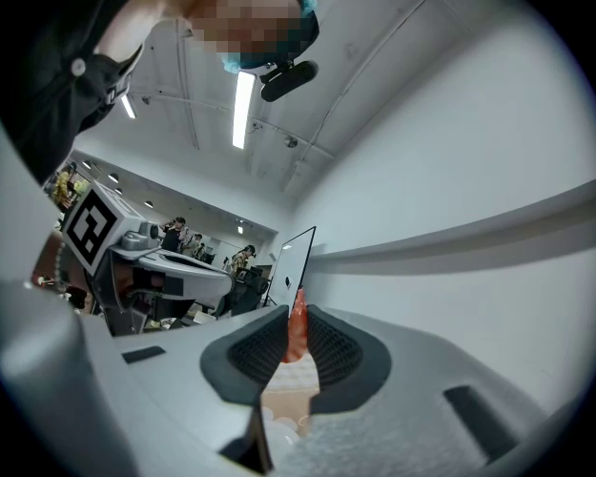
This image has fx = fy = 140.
Measured from the camera, pixel (371,255) is 0.98m away.
Pixel (277,276) and pixel (191,117) are 3.58m apart.
In this photo, of pixel (256,129) and pixel (277,186), the one closer to the camera is pixel (256,129).
